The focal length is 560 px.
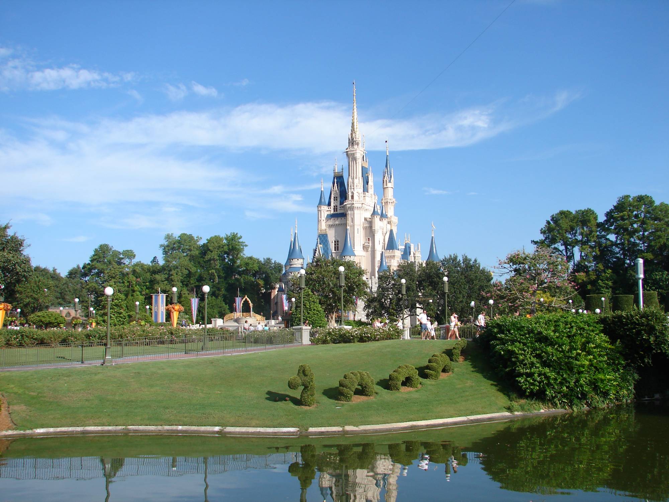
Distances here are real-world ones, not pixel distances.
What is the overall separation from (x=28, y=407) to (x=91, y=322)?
33.4 metres

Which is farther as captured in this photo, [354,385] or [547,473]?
[354,385]

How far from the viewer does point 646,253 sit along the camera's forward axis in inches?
2576

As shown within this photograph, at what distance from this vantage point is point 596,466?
1345 centimetres

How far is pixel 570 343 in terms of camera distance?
72.9 feet

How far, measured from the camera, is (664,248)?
6538 centimetres

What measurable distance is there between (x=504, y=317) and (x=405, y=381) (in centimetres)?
599

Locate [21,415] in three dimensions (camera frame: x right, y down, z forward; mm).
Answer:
(-9747, 5126, 17578)

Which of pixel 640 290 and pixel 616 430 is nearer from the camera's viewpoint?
pixel 616 430

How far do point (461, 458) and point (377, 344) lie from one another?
1343cm

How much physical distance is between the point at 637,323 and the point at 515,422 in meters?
8.12

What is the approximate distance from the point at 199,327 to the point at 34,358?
90.3 ft

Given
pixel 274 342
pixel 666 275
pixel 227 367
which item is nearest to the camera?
pixel 227 367

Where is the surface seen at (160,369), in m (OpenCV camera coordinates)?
(-6.84, 4.65, 22.09)

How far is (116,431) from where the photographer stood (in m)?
17.0

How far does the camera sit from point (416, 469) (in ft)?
43.0

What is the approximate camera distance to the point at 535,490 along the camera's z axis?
11852mm

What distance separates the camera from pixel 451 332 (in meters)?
29.8

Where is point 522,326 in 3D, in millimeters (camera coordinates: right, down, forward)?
(7572, 3036, 22688)

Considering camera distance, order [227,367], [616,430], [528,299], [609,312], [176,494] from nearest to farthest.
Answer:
[176,494], [616,430], [227,367], [609,312], [528,299]

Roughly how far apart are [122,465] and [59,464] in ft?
5.01

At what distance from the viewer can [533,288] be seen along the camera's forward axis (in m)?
41.7
